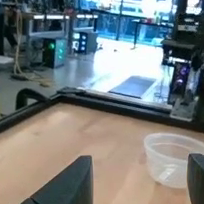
From the camera, how far is the spot at (142, 52)?
A. 4.6ft
B. 16.7ft
C. 2.4ft
D. 8.8ft
B. 16.7ft
What's the z-distance of the spot at (36, 82) from the camera?
A. 6.5ft
B. 14.1ft
B. 14.1ft
What is the distance between the camera and the spot at (131, 197)?
A. 0.5ft
B. 1.5ft
C. 0.3ft
D. 0.8ft
B. 1.5ft
What's the straight distance from the spot at (90, 128) over to the spot at (131, 197)?
A. 0.6ft
B. 0.4ft
C. 1.2ft
D. 0.9ft
D. 0.9ft
Looking at this photo, what's the depth of the spot at (97, 20)?
A. 128.4ft
B. 17.2ft
C. 33.6ft
D. 65.6ft
B. 17.2ft
does the spot at (90, 128) sit further than 1ft away from the lens
A. No
B. Yes
B. Yes
